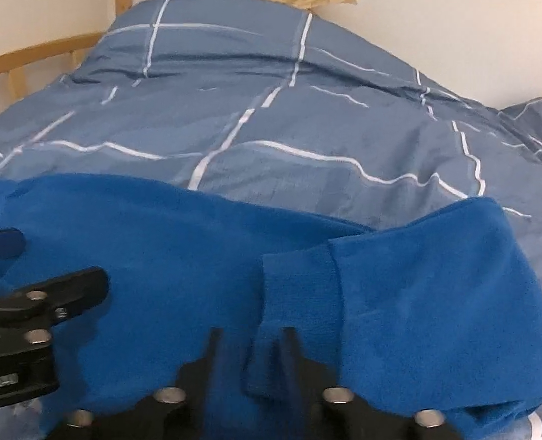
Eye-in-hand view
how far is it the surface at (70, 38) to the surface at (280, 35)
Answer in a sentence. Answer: The distance of the surface at (70, 38) from the surface at (280, 35) is about 29.2 inches.
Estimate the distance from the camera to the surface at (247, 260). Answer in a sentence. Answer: In camera coordinates, the surface at (247, 260) has a depth of 7.3 inches.
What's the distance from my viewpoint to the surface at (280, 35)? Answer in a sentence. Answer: The distance between the lens and the surface at (280, 35) is 23.7 inches.
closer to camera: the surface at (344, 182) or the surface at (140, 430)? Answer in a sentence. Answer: Of the surface at (140, 430) and the surface at (344, 182), the one nearer the lens is the surface at (140, 430).
